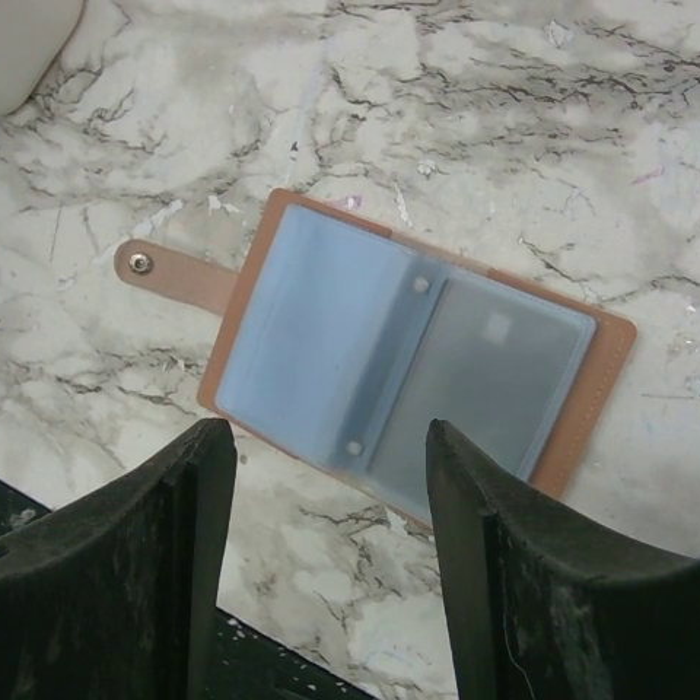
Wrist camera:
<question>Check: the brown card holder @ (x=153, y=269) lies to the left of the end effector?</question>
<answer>Yes</answer>
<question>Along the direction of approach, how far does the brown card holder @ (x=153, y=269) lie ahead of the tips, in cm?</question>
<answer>13.4 cm</answer>
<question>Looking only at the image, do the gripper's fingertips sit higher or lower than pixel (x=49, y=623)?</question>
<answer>Higher</answer>
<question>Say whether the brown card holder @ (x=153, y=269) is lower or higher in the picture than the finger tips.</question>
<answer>Higher</answer>
